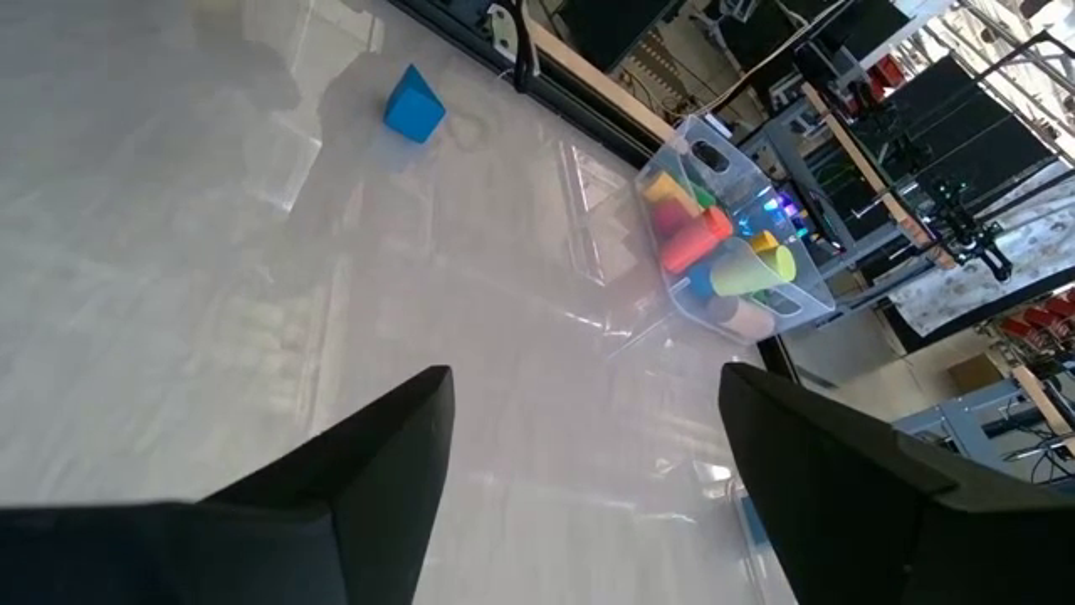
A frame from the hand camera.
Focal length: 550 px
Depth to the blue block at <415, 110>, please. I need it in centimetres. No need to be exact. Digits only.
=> 33
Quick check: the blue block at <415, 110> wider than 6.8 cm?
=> no
